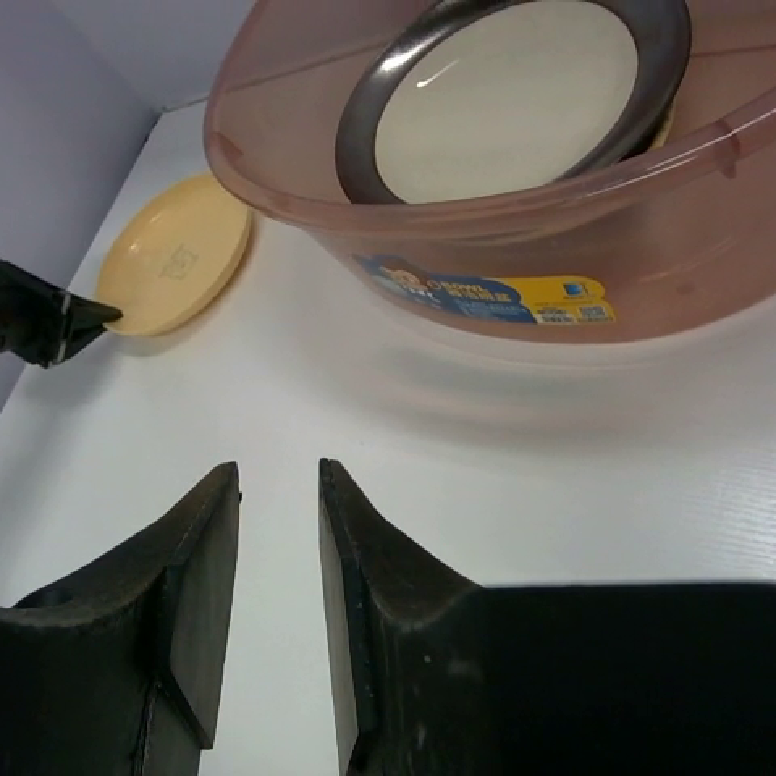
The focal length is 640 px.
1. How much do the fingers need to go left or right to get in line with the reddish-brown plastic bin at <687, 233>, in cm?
right: 16.4 cm
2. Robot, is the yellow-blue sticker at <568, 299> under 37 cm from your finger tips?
yes
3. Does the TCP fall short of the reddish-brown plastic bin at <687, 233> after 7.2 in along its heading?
no
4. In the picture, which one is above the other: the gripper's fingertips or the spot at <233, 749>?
the gripper's fingertips
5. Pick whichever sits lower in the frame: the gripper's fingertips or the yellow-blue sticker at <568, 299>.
the gripper's fingertips
